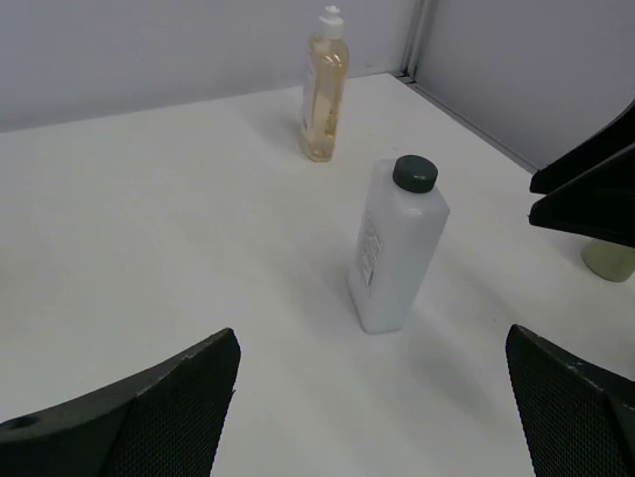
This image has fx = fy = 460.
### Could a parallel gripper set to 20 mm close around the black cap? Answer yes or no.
No

